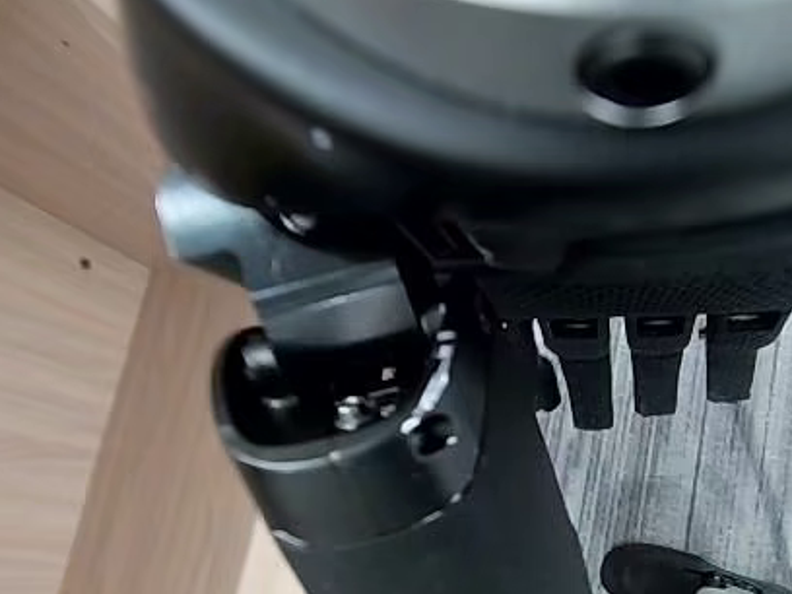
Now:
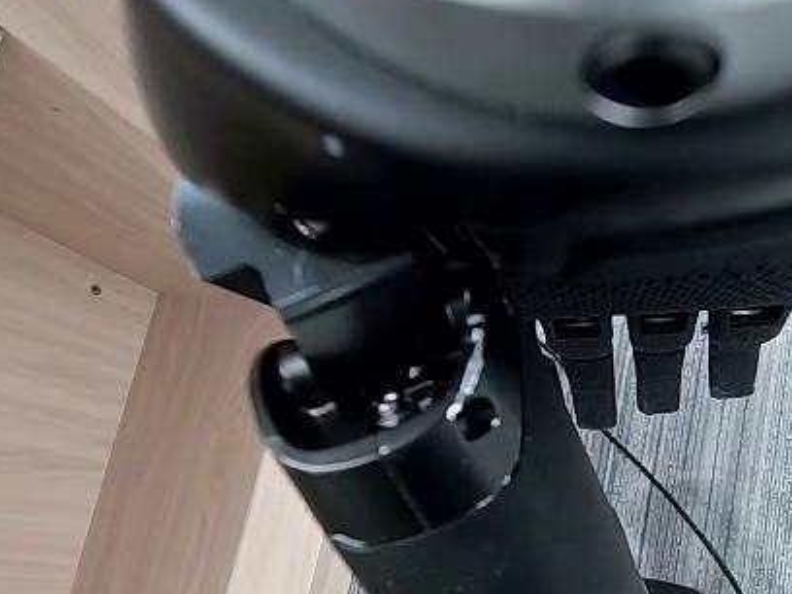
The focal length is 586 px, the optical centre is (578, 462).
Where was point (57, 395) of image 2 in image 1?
[43, 375]
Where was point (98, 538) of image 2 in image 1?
[89, 533]
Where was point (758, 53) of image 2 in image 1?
on the gripper
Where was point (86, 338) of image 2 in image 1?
[74, 313]
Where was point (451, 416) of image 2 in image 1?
moved
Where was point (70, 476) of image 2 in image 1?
[58, 465]
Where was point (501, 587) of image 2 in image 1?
on the gripper
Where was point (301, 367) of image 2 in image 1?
on the gripper
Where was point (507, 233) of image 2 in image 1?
on the gripper
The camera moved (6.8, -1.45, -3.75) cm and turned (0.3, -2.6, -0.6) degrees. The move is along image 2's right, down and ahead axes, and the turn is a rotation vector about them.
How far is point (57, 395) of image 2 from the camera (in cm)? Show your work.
Match in image 1: (43, 375)
Lens distortion: small
Corrected for the turn = (43, 375) rotated by (-0.3, 2.6, 0.6) degrees = (91, 376)
Disparity in x = 91 − 57 = 34 px
Pixels from centre = 91 − 578 = -487 px
Depth = (focal length × move right − pixels from centre × move ahead) ÷ disparity = (586 × 6.8 − (-487) × (-3.75)) ÷ 34 = (3984.8 − 1826.25) ÷ 34 = 2158.55 ÷ 34 = 63.5 cm
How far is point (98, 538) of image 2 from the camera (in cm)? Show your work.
Match in image 1: (89, 533)
Lens distortion: small
Corrected for the turn = (89, 533) rotated by (-0.3, 2.6, 0.6) degrees = (132, 529)
Disparity in x = 132 − 98 = 34 px
Pixels from centre = 132 − 578 = -446 px
Depth = (focal length × move right − pixels from centre × move ahead) ÷ disparity = (586 × 6.8 − (-446) × (-3.75)) ÷ 34 = (3984.8 − 1672.5) ÷ 34 = 2312.3 ÷ 34 = 68.0 cm
